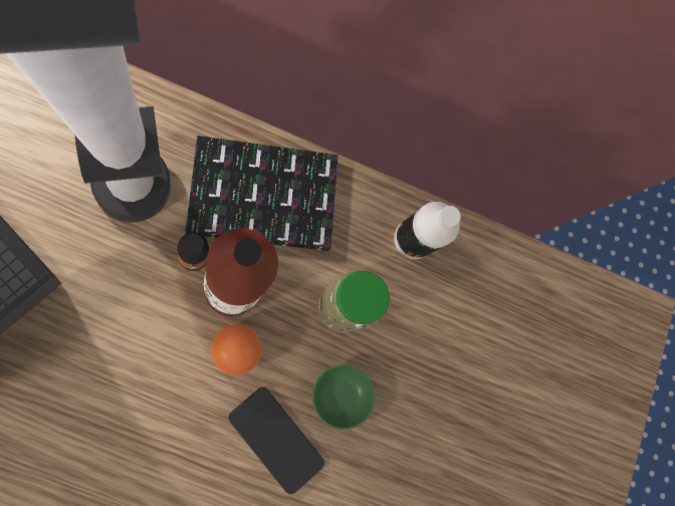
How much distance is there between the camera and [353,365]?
3.440ft

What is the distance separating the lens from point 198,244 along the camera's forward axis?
0.930m

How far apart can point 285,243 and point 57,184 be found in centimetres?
36.5

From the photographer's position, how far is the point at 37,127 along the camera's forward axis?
1.012m

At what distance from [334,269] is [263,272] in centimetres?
30.3

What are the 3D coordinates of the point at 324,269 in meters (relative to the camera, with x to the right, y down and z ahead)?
(-0.021, 0.027, 1.068)

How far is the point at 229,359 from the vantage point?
0.946m

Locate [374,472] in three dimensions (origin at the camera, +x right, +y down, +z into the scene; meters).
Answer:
(0.056, 0.338, 1.025)

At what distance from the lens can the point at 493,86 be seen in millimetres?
1291

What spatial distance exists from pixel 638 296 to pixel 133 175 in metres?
0.870

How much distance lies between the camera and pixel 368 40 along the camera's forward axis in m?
1.288

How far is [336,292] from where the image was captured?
3.034 feet

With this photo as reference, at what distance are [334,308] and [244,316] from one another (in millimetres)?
172

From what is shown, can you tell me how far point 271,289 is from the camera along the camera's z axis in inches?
41.08

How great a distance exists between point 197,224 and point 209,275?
240mm

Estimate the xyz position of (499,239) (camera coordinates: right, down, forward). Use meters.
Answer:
(0.274, -0.023, 1.143)

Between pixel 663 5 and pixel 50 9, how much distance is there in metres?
0.934

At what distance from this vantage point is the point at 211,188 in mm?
1031
